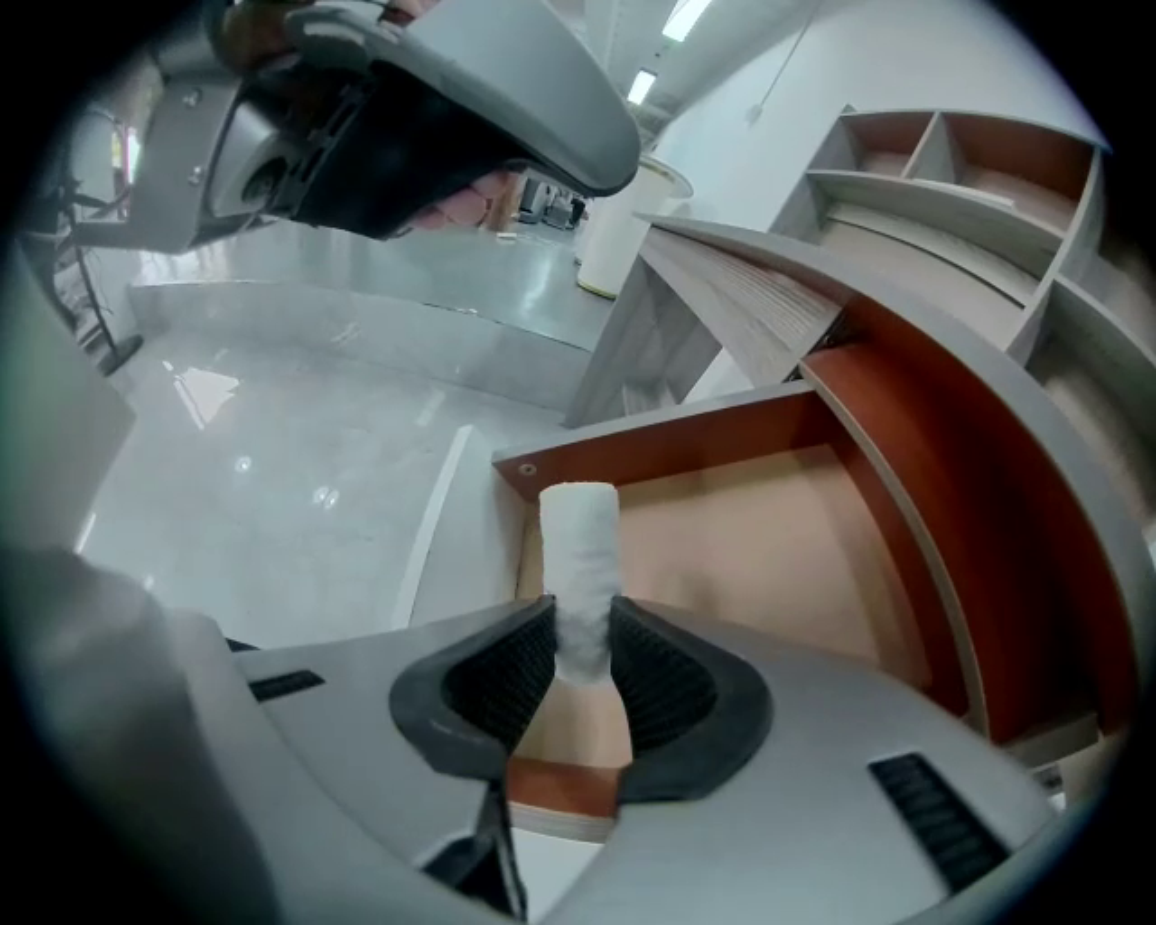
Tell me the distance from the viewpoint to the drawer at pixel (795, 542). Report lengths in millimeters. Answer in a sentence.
Looking through the camera, the drawer at pixel (795, 542) is about 134 mm away.
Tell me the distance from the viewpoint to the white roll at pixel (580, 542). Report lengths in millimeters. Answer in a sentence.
Looking through the camera, the white roll at pixel (580, 542) is about 109 mm away.
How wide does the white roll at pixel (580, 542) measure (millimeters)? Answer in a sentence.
From the image, the width of the white roll at pixel (580, 542) is estimated at 33 mm.
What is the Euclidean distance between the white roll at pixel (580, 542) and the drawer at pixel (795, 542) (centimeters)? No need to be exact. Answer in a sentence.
The white roll at pixel (580, 542) and the drawer at pixel (795, 542) are 13 cm apart.
